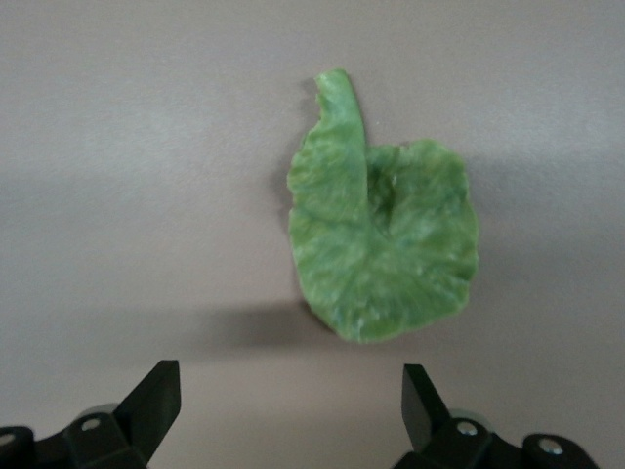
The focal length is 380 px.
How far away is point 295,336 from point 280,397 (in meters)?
0.041

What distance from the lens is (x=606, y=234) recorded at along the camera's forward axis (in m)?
0.222

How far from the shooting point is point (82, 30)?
0.640 ft

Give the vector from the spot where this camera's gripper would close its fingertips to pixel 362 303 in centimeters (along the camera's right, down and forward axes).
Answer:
(3.8, -2.5, 5.6)

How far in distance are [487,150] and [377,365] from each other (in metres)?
0.142

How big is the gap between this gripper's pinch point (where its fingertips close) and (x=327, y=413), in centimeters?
8.9

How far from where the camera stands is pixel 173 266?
21.8cm

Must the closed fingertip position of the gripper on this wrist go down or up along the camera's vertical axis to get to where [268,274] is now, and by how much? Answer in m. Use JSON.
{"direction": "up", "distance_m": 0.042}

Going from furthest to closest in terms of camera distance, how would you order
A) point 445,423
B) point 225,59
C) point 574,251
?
1. point 574,251
2. point 225,59
3. point 445,423

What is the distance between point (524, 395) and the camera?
0.782 ft

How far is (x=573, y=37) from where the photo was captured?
20.3 centimetres

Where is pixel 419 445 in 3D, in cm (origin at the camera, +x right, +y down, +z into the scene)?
(3.4, 6.8, 12.3)

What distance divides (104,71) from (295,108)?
0.103m

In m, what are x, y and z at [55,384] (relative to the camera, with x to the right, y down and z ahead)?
(-0.159, 0.089, 0.229)

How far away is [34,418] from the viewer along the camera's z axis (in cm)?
23.2

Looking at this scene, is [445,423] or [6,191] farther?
[6,191]

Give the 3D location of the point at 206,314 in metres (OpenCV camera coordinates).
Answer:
(-0.065, 0.045, 0.224)

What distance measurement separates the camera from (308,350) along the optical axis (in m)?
0.230

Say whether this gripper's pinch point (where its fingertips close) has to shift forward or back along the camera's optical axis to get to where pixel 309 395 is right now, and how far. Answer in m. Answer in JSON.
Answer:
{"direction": "forward", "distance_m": 0.070}

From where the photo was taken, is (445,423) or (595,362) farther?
(595,362)

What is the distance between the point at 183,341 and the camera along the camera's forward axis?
0.226m

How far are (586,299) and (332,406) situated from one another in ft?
0.555

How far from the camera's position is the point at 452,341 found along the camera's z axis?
0.232m

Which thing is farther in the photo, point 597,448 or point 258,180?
point 597,448

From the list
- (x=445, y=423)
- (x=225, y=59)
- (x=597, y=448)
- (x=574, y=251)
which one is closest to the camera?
(x=445, y=423)

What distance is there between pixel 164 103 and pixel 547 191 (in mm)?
221

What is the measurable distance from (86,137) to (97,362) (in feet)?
0.433
